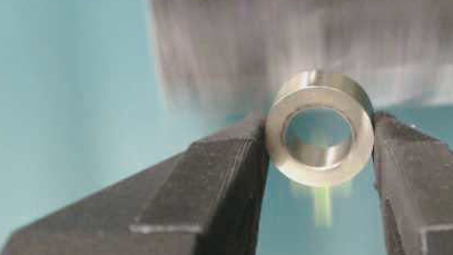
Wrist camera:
Edge to edge, how wide is the washer? Report lengths in mm. No need to be exact. Answer in JSON.
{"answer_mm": 22}
